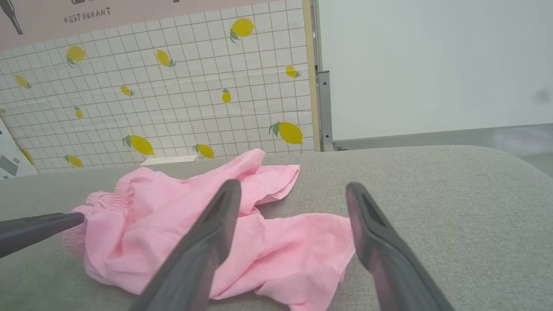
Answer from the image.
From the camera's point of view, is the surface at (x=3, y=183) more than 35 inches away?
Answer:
no
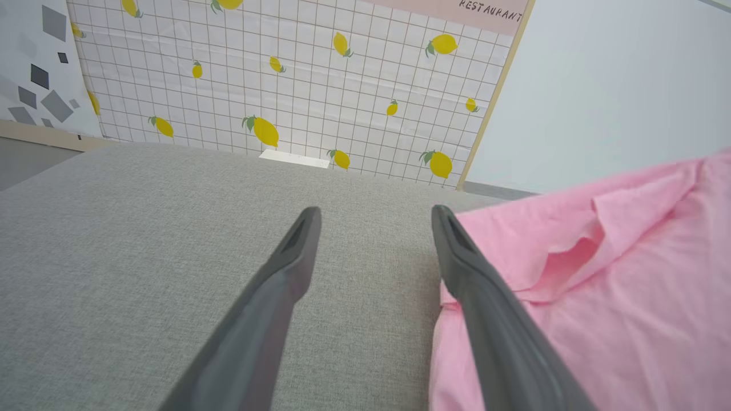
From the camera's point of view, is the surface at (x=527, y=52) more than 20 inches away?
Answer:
yes
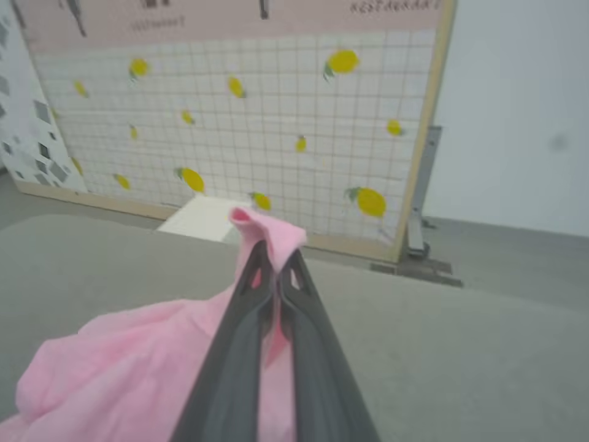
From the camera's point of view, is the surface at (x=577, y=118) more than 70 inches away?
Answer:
no
